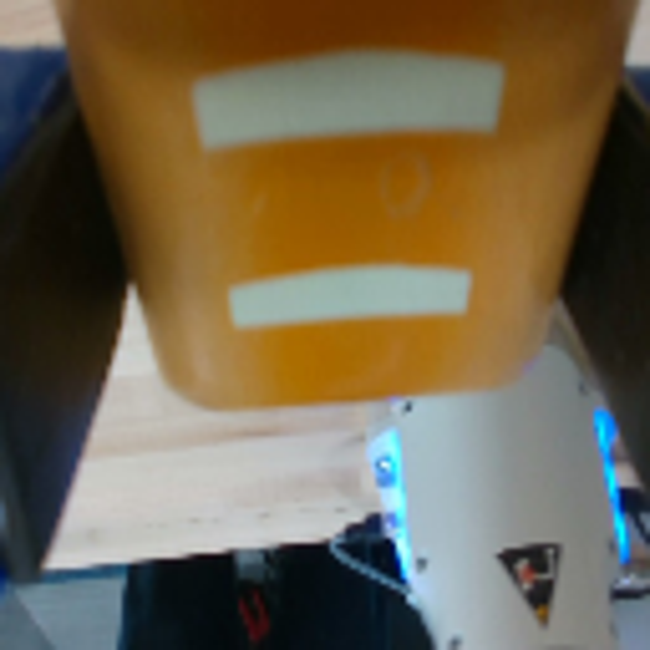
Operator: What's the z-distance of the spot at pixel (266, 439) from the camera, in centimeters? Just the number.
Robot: 49.3
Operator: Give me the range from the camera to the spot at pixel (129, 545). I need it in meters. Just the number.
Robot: 0.579
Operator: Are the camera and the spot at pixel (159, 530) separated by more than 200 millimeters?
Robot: yes
